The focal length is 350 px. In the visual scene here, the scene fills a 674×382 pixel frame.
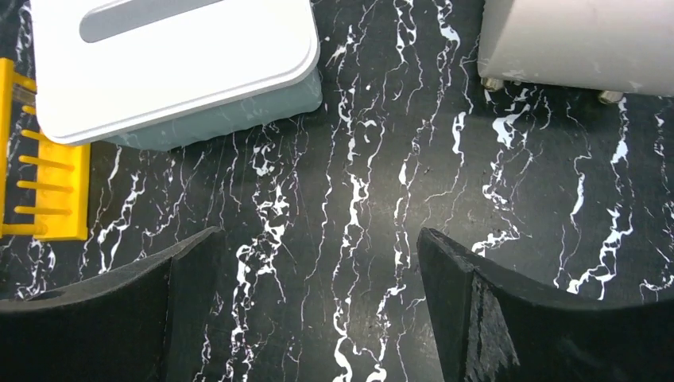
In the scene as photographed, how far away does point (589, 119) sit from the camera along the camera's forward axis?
1.292 feet

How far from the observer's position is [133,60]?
0.33 m

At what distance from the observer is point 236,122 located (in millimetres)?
413

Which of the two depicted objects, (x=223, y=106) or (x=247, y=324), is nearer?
(x=223, y=106)

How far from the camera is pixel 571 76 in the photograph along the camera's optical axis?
296 mm

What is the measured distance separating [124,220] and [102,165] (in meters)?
0.09

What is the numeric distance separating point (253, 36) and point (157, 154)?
26.7 cm

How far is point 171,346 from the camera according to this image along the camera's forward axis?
100mm

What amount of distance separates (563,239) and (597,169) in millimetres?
88

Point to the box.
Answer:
(199,68)

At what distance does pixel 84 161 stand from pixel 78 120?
0.20 meters

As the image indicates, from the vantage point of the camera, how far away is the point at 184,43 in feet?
1.04

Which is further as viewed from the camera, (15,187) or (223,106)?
(15,187)

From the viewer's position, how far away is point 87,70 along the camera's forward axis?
1.094ft

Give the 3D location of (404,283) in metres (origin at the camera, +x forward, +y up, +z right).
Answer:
(0.409, -0.106, 0.079)

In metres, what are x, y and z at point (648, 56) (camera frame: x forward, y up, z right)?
(0.246, 0.099, 0.224)

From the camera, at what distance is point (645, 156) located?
379 mm
